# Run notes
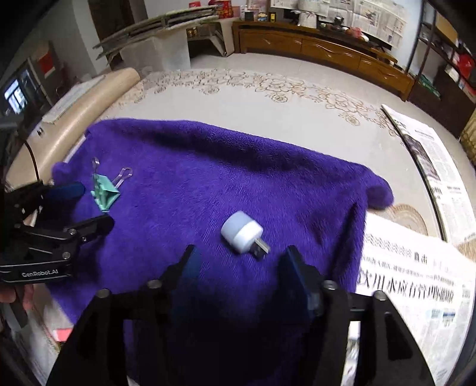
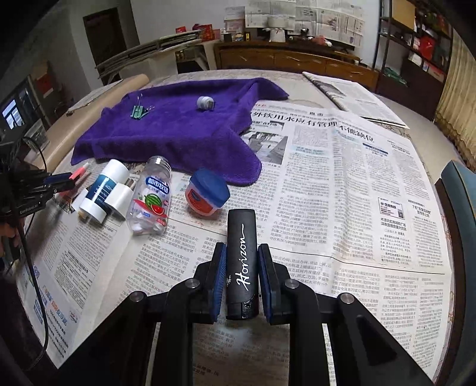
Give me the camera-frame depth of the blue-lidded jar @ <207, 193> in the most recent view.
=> 14.6 cm.
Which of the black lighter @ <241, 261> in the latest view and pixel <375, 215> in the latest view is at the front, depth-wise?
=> The black lighter @ <241, 261> in the latest view.
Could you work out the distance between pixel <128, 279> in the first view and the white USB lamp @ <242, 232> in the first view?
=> 10.9 cm.
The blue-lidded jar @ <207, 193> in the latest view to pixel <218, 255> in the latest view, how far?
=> 6.0 cm.
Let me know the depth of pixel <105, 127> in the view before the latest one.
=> 18.6 cm.
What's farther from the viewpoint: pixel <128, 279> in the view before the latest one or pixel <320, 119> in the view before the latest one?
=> Pixel <320, 119> in the view before the latest one.
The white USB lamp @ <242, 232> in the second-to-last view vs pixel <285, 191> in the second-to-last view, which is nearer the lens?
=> The white USB lamp @ <242, 232> in the second-to-last view.
